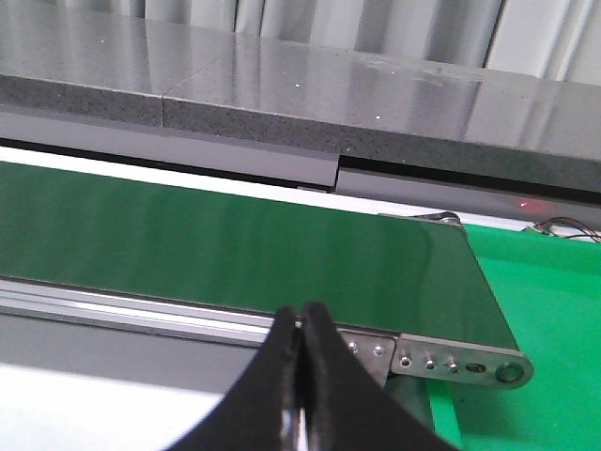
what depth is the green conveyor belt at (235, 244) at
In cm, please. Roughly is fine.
34 centimeters
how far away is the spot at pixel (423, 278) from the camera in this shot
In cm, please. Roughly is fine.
33 centimeters
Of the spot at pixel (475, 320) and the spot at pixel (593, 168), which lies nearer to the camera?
the spot at pixel (475, 320)
